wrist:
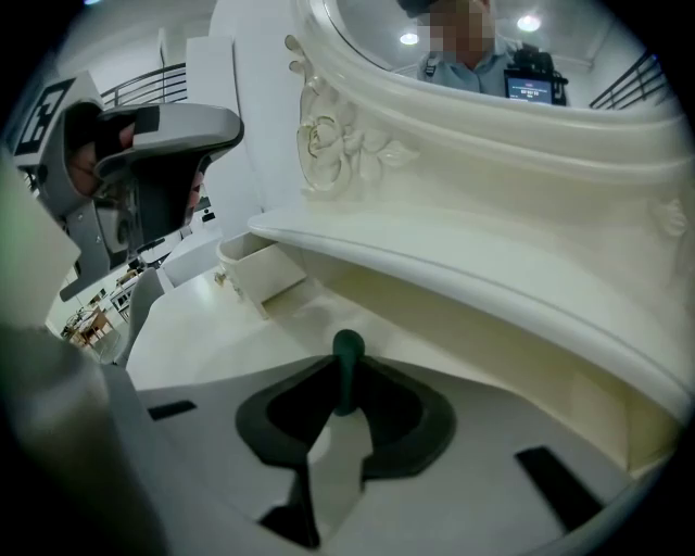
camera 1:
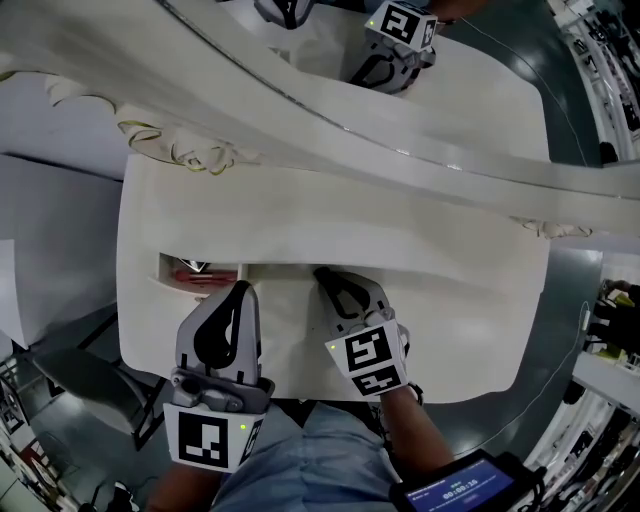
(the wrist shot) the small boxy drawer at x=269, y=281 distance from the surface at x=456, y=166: 22.0 cm
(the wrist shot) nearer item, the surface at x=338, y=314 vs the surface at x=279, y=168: The surface at x=338, y=314
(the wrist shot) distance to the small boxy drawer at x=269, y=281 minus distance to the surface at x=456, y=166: 6.1 cm
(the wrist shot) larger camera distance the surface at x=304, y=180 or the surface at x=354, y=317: The surface at x=304, y=180
